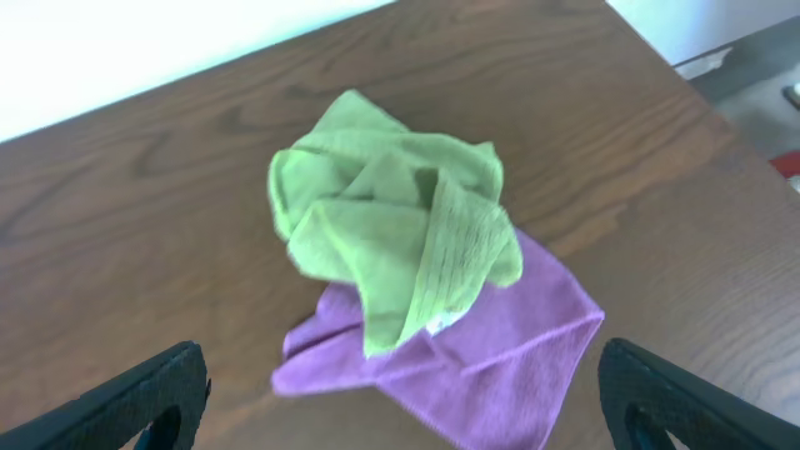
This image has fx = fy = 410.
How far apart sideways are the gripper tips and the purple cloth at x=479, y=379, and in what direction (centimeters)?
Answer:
right 6.2 centimetres
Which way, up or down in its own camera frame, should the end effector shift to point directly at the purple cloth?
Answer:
down
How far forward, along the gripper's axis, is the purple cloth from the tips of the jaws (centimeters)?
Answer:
approximately 15.9 centimetres
